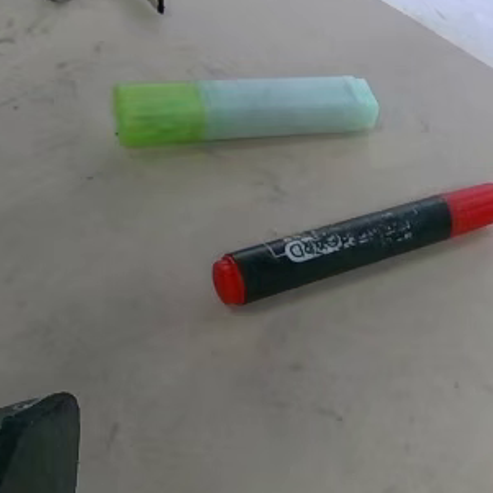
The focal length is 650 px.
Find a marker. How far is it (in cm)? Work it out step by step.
Position in the image: (361, 243)
Edge pixels: (355, 218), (368, 264)
Size in the image = sqrt((368 - 355)^2 + (264 - 218)^2) = 48 px
Real size: about 1.5 cm
Depth = focal length * real size / size in the image = 650 * 1.5 / 48 = 20.3 cm
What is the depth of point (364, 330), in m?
0.20
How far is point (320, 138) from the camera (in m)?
0.24
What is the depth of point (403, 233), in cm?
21.1
